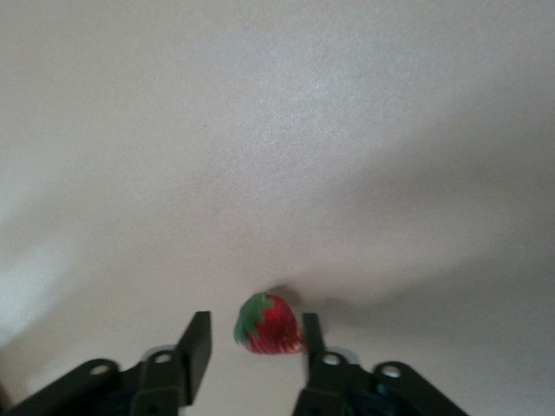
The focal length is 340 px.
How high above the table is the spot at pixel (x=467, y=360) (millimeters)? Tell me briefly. Relative to the table, the height of the spot at pixel (x=467, y=360) is 0 mm.
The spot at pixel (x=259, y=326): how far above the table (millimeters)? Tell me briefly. Measured up from the table, the spot at pixel (x=259, y=326) is at 25 mm.
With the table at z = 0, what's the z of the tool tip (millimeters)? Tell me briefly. To bring its tips level with the table, the hand must descend 30 mm.
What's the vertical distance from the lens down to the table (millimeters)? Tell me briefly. The camera is 164 mm above the table.
